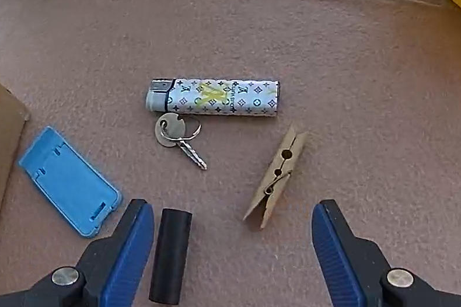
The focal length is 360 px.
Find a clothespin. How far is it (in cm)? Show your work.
Position in the image: (280, 171)
Opposite edges: (259, 212), (299, 131)
Size in the image = sqrt((299 - 259)**2 + (212 - 131)**2) = 90 px
Real size ~ 4.9 cm
Distance from the camera = focal length * real size / size in the image = 360 * 4.9 / 90 = 19.6 cm
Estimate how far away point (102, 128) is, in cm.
22.7
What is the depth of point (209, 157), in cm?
20.9
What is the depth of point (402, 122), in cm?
20.1
